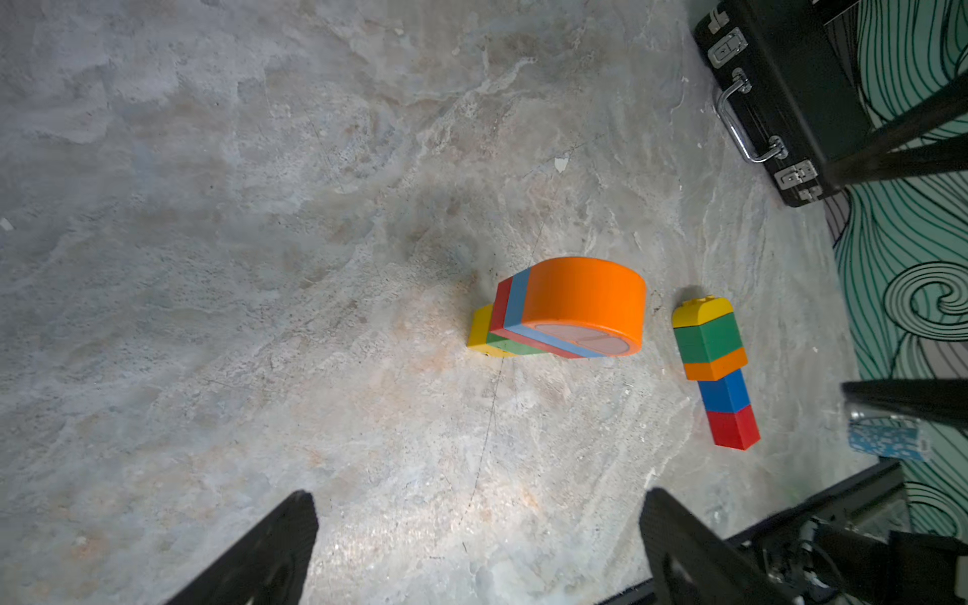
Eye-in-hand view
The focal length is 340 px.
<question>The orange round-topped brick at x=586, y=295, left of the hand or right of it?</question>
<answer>right</answer>
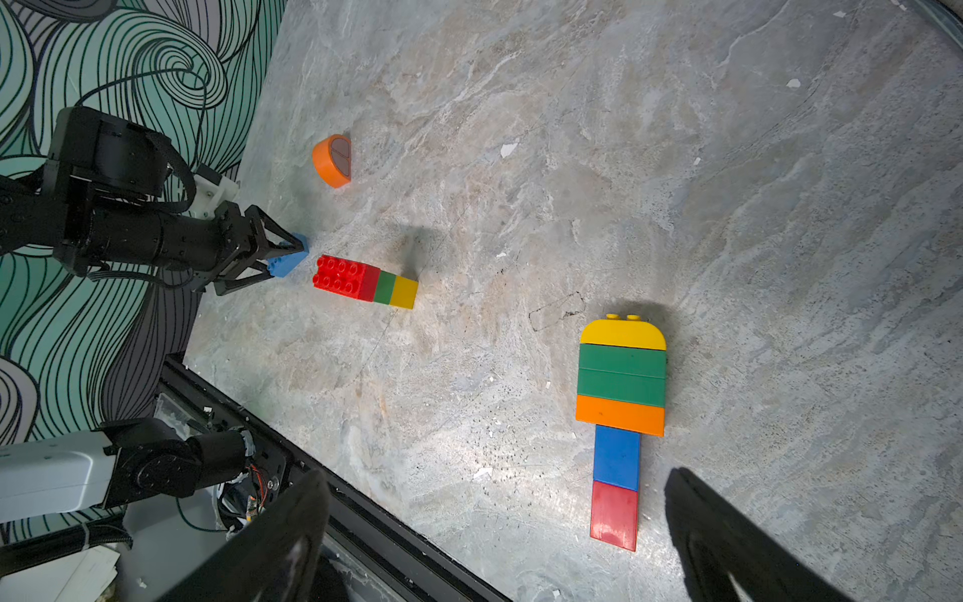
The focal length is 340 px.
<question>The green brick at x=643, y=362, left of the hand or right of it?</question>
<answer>right</answer>
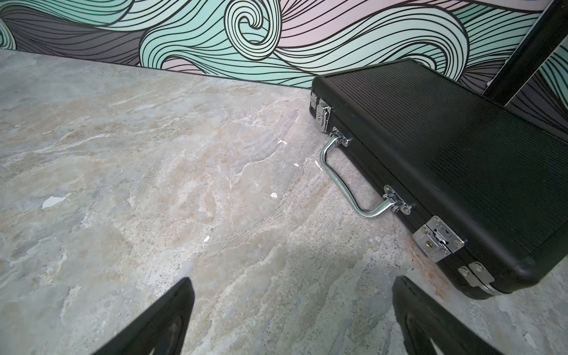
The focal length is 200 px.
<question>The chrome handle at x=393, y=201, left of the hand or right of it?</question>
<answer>right</answer>
